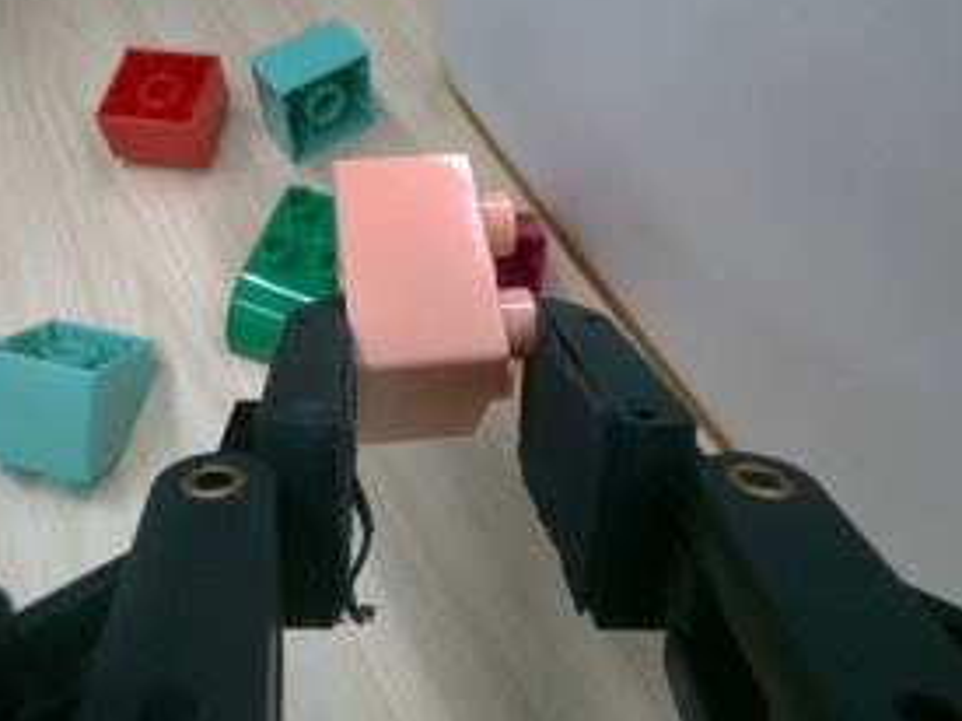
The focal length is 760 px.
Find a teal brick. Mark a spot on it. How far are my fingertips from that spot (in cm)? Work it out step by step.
Where the fingertips would meet: pixel (433, 351), depth ≈ 11.2 cm
Teal brick: pixel (316, 92), depth ≈ 23.1 cm
Forward = object depth − fingertip depth = 23.1 − 11.2 = 11.9 cm
Right of the fingertips ≈ -2.6 cm
Down from the fingertips ≈ -7.1 cm
Straight-line distance = √(forward² + right² + down²) = √(11.9² + (-2.6)² + (-7.1)²) = 14.1 cm
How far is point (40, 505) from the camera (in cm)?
19.4
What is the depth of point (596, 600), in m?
0.08
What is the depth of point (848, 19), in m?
0.10
